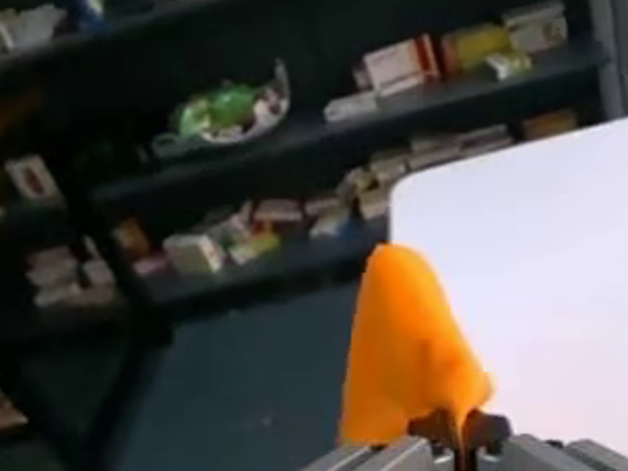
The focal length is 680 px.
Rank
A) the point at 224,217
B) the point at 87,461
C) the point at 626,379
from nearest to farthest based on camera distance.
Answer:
1. the point at 626,379
2. the point at 87,461
3. the point at 224,217

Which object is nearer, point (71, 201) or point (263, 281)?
point (71, 201)

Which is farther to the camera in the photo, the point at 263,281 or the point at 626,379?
the point at 263,281

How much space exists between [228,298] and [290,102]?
64.8 cm

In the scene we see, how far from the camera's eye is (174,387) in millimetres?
1902

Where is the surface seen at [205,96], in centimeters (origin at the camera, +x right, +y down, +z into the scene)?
(-26.6, -35.1, 180.1)

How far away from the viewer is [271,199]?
2161 mm

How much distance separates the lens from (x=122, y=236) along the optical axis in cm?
219.8

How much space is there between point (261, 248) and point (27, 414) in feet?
2.641

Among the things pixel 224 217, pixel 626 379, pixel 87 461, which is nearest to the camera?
pixel 626 379

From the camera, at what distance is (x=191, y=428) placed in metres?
1.741

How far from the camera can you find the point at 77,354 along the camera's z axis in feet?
7.077

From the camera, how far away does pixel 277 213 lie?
210.1cm

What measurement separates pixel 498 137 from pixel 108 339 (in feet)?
4.301

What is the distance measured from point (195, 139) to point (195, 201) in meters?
0.439

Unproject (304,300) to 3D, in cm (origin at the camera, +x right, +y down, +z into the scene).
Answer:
(-2.1, 19.2, 202.5)

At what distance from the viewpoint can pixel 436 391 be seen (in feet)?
0.798

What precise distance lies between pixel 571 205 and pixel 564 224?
0.025 meters

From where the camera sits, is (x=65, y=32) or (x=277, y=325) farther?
(x=277, y=325)

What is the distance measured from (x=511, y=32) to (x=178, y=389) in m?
1.285

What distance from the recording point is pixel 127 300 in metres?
1.975

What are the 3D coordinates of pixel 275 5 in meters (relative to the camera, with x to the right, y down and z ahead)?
(-0.092, -0.596, 1.823)

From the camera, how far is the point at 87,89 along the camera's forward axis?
2008mm
